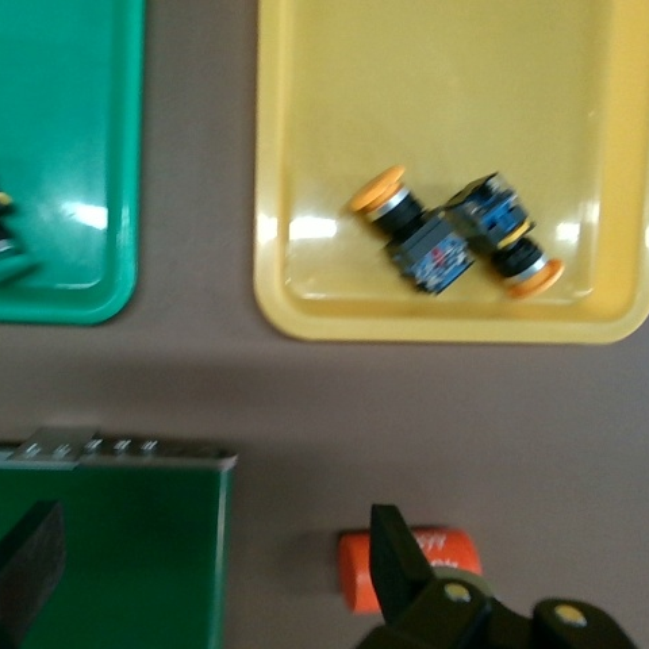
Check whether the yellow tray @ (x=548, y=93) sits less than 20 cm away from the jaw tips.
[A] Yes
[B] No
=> B
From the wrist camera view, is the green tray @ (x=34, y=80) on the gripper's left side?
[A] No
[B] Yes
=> B
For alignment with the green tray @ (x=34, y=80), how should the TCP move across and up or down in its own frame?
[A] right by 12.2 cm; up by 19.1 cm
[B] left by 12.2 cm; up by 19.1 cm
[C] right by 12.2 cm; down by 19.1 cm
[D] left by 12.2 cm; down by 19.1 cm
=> B
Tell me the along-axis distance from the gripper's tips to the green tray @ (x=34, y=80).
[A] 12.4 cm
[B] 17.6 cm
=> B
